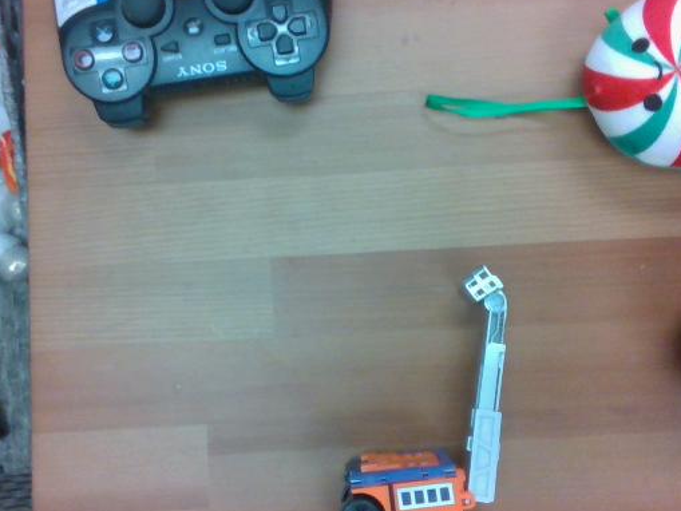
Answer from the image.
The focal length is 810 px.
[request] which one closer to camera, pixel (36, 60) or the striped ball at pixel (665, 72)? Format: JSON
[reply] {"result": "striped ball at pixel (665, 72)"}
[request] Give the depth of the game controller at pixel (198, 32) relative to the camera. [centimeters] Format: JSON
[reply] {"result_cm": 43.0}
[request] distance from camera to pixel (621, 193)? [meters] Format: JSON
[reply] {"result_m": 0.477}
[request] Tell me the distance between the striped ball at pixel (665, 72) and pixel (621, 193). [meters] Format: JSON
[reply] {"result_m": 0.085}
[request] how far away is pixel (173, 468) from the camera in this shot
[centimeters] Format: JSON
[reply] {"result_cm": 46.1}
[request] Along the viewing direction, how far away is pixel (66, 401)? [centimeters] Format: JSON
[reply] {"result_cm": 46.3}
